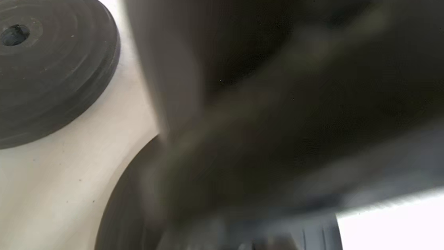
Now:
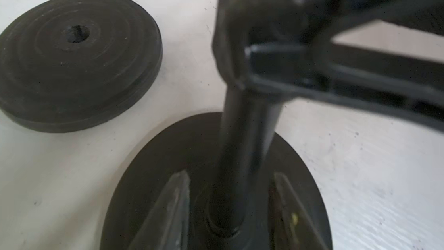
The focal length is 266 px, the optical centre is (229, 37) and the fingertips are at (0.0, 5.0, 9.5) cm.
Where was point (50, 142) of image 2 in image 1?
out of view
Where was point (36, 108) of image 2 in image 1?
out of view
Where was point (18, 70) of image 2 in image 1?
out of view
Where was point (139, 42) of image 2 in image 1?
[89, 39]
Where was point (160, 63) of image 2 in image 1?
[116, 60]
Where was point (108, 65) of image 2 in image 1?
[52, 69]
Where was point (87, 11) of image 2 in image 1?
[27, 7]
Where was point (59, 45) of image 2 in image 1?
out of view
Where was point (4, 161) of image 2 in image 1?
out of view
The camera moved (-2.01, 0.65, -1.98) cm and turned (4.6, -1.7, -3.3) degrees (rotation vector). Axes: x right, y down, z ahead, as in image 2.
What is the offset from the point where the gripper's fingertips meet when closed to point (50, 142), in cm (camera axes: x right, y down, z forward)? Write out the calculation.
Match in image 1: out of view, so can't triangulate
Depth: about 15.8 cm
Right of the camera: about -10.7 cm
Down from the camera: about 5.9 cm
Offset = (right, down, depth) - fingertips = (-10.7, 5.9, 15.8) - (0.0, 5.0, 9.5) = (-10.7, 0.9, 6.3) cm
Between the fingers? no
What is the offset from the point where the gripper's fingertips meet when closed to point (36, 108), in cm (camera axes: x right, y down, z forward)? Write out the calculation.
Match in image 1: out of view, so can't triangulate
Depth: about 15.4 cm
Right of the camera: about -11.2 cm
Down from the camera: about 3.8 cm
Offset = (right, down, depth) - fingertips = (-11.2, 3.8, 15.4) - (0.0, 5.0, 9.5) = (-11.2, -1.2, 5.9) cm
Between the fingers? no
